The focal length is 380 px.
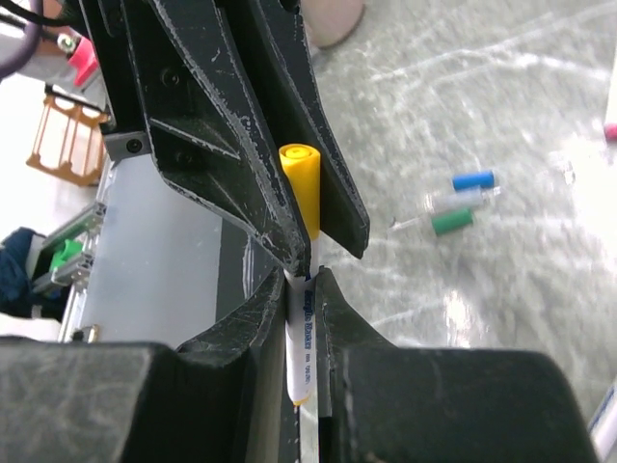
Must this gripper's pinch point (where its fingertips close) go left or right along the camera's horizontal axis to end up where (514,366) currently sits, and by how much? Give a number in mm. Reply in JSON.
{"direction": "right", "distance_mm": 23}

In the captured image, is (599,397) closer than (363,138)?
Yes

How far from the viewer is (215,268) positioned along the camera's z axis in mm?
481

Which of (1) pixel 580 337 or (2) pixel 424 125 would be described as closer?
(1) pixel 580 337

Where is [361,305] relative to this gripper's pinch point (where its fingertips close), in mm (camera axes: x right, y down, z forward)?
(46, 49, 188)

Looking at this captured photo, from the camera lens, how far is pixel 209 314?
45.5 centimetres

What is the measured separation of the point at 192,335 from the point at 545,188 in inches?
15.84

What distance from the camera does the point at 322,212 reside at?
0.387 feet

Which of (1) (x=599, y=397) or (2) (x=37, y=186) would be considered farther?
(2) (x=37, y=186)

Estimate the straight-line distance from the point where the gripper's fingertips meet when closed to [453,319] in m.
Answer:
0.180

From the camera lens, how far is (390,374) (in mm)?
32

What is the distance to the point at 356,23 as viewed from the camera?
491 millimetres

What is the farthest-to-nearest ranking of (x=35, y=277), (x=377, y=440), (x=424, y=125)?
1. (x=35, y=277)
2. (x=424, y=125)
3. (x=377, y=440)

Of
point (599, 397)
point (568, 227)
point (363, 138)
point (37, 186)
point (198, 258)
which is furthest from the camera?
point (37, 186)

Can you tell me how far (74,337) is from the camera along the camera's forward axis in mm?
644

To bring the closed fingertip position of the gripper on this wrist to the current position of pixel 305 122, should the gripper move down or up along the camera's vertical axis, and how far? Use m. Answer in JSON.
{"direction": "up", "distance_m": 0.050}

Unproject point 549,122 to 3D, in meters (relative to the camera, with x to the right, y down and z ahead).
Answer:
(0.183, -0.084, 0.293)

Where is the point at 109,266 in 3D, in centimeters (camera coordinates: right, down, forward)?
(-37.2, 6.7, 68.0)

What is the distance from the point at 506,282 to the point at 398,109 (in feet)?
0.693

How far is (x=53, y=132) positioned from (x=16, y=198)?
0.434m

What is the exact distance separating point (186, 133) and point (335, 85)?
0.381 metres

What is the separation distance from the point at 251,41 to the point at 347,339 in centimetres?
9.1

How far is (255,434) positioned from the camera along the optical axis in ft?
0.240

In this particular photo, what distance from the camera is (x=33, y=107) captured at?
2165mm

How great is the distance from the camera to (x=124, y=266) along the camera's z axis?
0.644m

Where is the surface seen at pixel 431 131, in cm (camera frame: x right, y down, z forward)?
(11.0, -9.3, 35.9)

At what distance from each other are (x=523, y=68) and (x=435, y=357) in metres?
0.368
